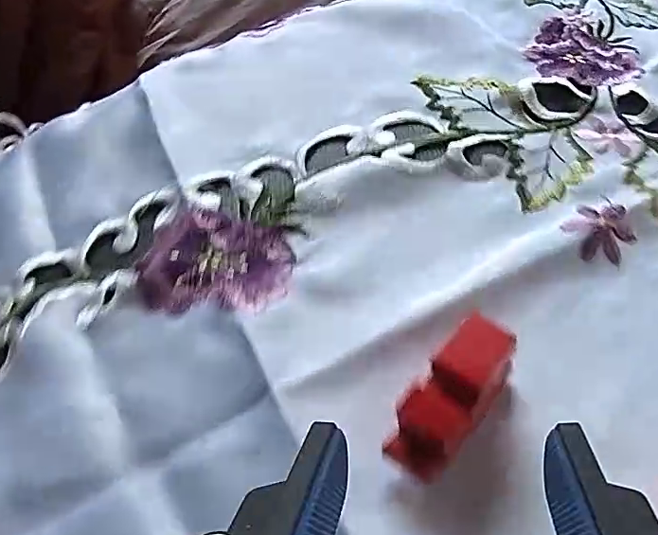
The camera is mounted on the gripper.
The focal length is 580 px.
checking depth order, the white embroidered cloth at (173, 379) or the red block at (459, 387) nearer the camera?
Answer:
the red block
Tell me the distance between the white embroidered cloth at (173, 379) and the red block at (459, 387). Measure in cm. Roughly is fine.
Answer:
9 cm
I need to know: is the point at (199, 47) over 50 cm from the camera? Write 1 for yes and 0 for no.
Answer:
0
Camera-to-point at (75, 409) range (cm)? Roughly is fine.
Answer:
18 cm
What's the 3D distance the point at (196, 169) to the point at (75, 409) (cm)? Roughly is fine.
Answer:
11 cm
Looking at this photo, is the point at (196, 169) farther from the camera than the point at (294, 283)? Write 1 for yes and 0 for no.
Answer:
1
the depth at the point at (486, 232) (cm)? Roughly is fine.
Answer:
21 cm
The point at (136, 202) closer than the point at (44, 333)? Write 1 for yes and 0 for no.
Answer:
0
